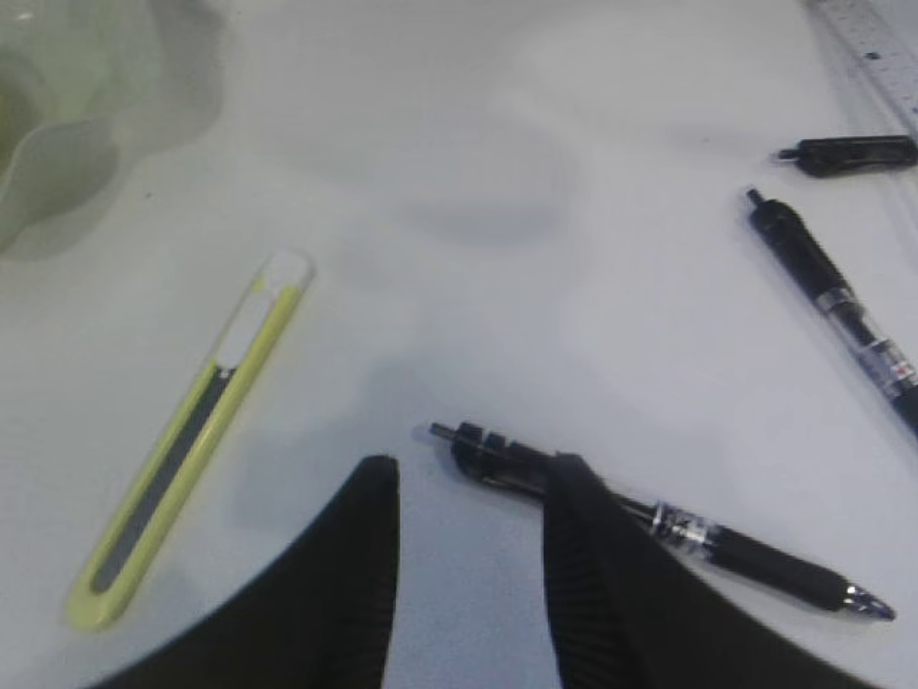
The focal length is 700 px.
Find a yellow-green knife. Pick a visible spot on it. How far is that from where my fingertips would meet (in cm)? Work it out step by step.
Where the fingertips would meet: pixel (473, 508), depth ≈ 12.0 cm
Yellow-green knife: pixel (195, 438), depth ≈ 22.3 cm
Forward = object depth - fingertip depth = 22.3 - 12.0 = 10.3 cm
Right of the fingertips ≈ -8.5 cm
Down from the fingertips ≈ 0.5 cm
Total distance = √(forward² + right² + down²) = √(10.3² + (-8.5)² + 0.5²) = 13.4 cm
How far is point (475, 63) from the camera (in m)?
0.318
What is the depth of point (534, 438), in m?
0.234
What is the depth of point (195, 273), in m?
0.260
